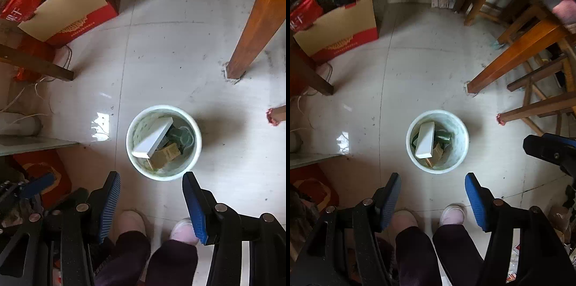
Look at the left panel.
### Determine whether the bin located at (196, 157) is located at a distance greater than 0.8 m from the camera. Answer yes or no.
no

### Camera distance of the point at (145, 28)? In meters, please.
0.545 m

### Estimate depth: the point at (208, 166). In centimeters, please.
52.0 cm

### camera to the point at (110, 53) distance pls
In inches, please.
23.5 in

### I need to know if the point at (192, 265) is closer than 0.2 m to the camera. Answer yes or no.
no

